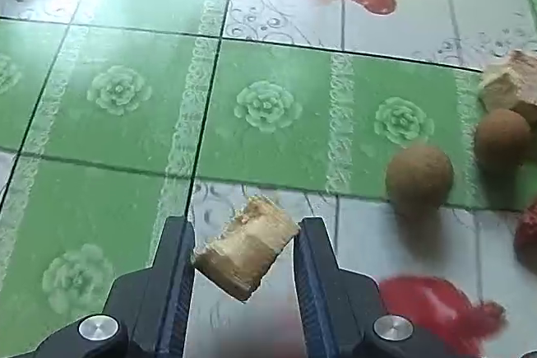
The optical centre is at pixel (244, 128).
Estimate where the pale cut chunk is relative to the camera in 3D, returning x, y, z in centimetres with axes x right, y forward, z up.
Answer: (0.1, 11.1, -3.0)
